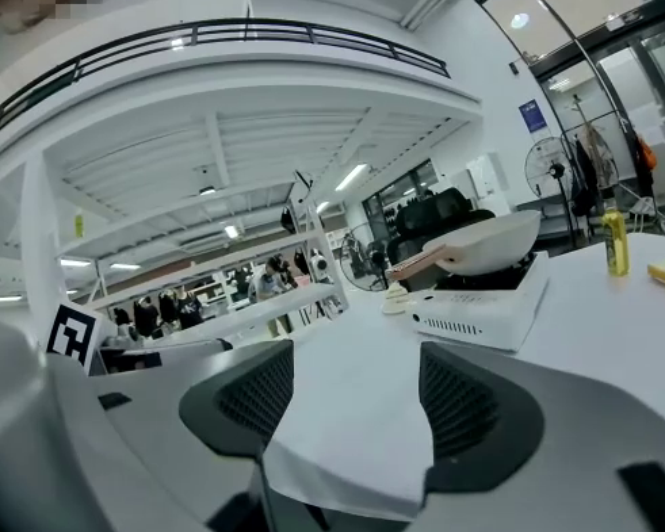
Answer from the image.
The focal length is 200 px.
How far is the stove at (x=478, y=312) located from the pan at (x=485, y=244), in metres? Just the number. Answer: 0.125
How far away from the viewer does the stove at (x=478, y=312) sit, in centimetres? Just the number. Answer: 31.5
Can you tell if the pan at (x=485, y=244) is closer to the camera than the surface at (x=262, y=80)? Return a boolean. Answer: true
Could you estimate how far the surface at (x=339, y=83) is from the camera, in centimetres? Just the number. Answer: 141.5
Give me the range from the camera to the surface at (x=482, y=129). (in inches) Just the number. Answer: 94.8
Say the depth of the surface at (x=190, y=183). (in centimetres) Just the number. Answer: 258.9
